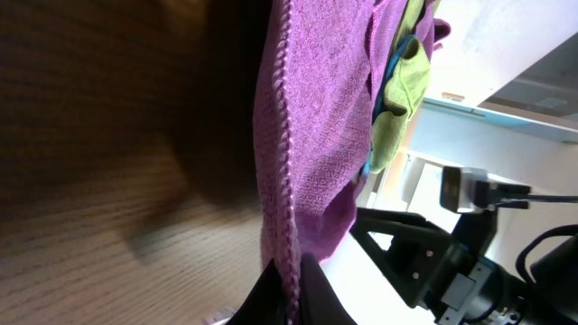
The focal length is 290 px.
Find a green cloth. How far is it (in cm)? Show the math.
Position in the image: (406, 86)
Opposite edges: (369, 163), (424, 50)
Size in the image = √((424 - 369)² + (163 - 50)²) = 126 px
True size ≈ 22.5 cm
Depth = focal length · true size / size in the image = 290 · 22.5 / 126 = 51.8 cm
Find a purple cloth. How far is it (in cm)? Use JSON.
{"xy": [330, 36], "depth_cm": 16.0}
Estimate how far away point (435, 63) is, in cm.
136.2
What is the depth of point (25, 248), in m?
0.07
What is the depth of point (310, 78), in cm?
15.5
